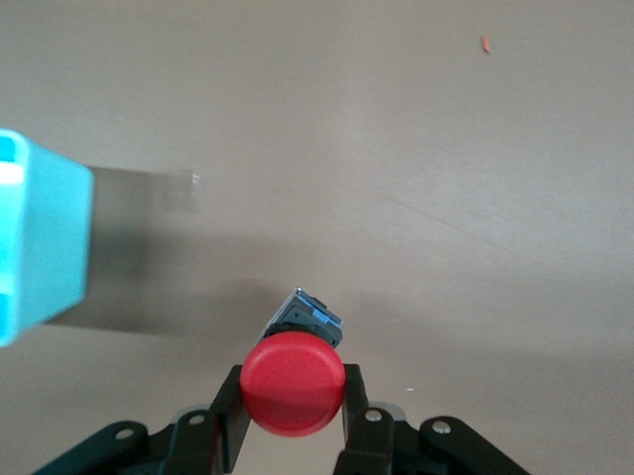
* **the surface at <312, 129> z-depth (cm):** 26
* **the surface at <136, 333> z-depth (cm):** 26
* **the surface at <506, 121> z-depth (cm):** 26
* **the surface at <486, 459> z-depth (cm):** 9
